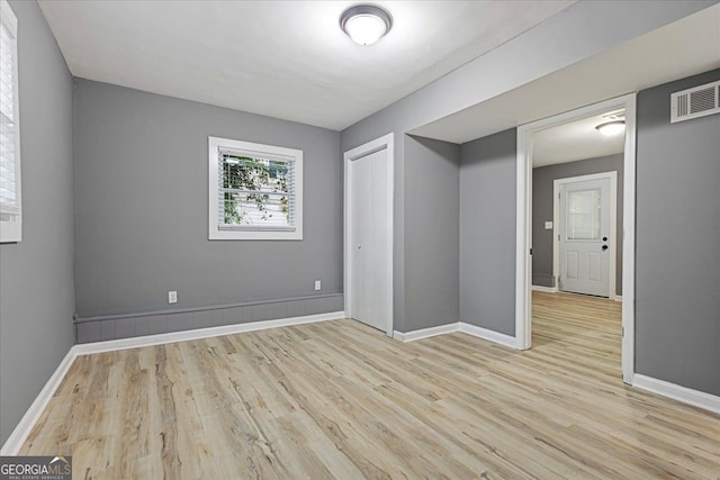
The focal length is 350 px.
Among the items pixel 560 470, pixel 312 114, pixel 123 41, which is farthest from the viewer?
pixel 312 114

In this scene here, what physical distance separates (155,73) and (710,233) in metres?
4.39

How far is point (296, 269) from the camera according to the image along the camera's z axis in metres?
4.52

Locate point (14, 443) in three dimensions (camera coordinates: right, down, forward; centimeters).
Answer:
(-171, 100, 173)

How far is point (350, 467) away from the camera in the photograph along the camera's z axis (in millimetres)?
1662

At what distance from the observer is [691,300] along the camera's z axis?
2.28 metres

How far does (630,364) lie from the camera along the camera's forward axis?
2549 mm

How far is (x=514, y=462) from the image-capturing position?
5.54ft

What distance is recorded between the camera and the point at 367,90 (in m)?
3.48

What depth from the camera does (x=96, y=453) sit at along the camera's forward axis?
68.3 inches

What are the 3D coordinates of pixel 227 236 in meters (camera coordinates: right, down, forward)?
(-1.51, -0.04, 4.02)

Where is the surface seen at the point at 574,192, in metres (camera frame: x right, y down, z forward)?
(4.05, -0.89, 6.64)

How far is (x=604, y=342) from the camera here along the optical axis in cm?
364

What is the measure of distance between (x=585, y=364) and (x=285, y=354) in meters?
2.62

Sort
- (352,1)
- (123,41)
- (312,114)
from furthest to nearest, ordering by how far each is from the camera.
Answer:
(312,114) > (123,41) > (352,1)

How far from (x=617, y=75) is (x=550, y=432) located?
2248 mm

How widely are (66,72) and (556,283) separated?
7.79m

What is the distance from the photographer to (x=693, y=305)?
2268 millimetres

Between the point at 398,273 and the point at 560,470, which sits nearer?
the point at 560,470

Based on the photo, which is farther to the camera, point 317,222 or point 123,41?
point 317,222

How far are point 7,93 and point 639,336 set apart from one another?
4.03m

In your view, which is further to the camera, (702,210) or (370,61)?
(370,61)

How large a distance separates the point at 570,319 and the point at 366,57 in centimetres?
411
